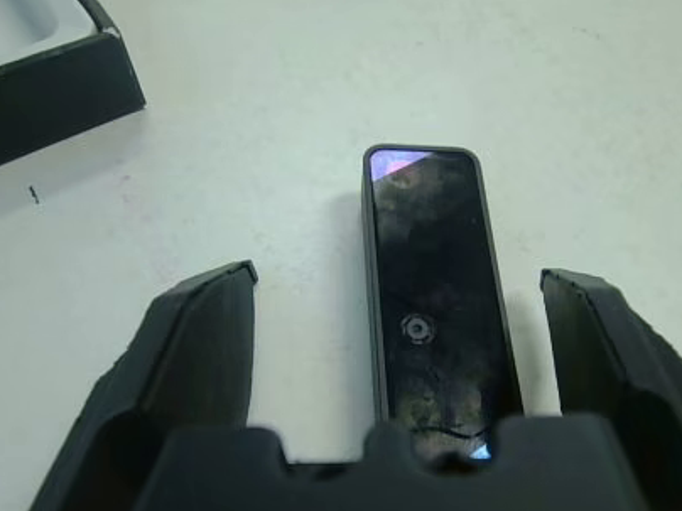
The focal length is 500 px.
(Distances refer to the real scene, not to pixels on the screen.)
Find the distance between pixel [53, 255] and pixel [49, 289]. approximately 0.3 inches
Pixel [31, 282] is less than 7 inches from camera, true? yes
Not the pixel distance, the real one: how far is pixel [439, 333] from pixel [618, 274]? approximately 1.8 inches
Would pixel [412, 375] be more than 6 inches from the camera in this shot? no
